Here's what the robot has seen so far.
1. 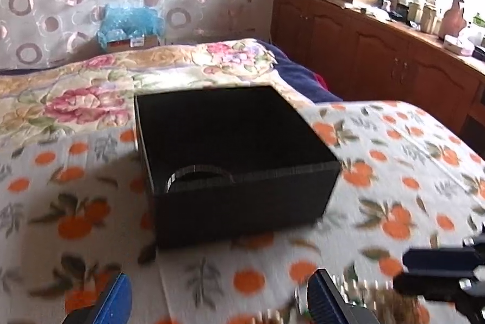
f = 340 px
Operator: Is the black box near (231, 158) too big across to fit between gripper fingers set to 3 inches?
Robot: Yes
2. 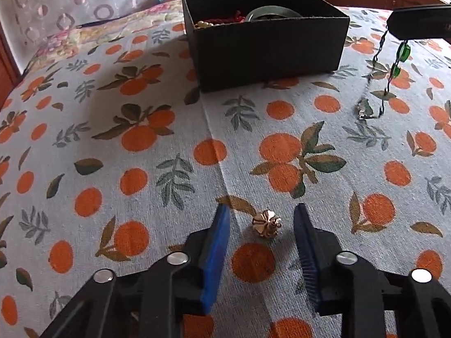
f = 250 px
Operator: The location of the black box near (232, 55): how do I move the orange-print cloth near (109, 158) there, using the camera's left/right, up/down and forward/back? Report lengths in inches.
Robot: Right 3.2 inches, up 2.9 inches, forward 1.0 inches
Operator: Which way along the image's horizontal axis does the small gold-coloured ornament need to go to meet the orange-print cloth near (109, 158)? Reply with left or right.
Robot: Left
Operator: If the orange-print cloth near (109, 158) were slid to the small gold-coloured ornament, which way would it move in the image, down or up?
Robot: Down
